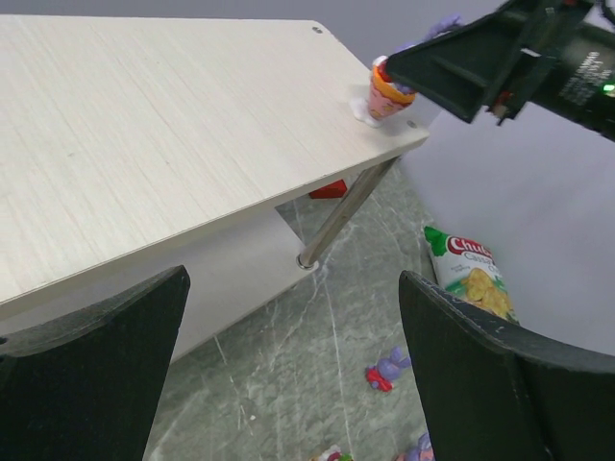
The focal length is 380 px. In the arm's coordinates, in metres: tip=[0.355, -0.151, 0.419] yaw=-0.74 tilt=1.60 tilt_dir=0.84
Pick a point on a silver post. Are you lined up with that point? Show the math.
Silver post: at (370, 178)
Going straight down, the gripper lands at: (250, 335)
Error right in the picture ≈ 0.137 m
Error up in the picture ≈ 0.255 m
Picture right, in the arm's axes = (cos(yaw), sin(yaw)) = (cos(-0.74), sin(-0.74)) = (0.738, -0.674)
Picture up, in the arm's axes = (-sin(yaw), cos(yaw)) = (0.674, 0.738)
Move = error right × picture right + error up × picture up = 0.137 × (0.738, -0.674) + 0.255 × (0.674, 0.738) = (0.273, 0.096) m
New position = tip + move = (0.355, -0.151) + (0.273, 0.096) = (0.628, -0.055) m
Distance to move = √(0.273² + 0.096²) = 0.289 m
Lined up (within 0.02 m)? 0.289 ≥ 0.02, so no
